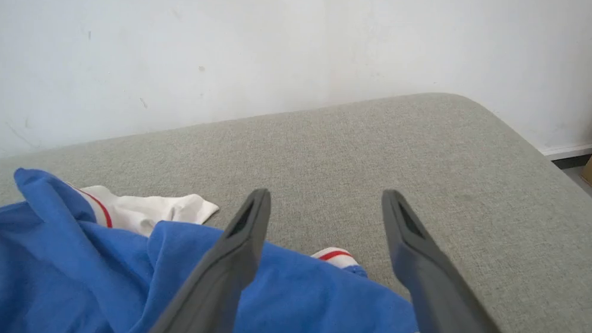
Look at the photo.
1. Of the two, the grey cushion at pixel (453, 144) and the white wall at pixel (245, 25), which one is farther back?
the white wall
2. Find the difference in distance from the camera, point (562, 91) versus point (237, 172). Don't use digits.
twenty-three centimetres
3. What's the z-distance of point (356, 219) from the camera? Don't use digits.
twenty-seven centimetres
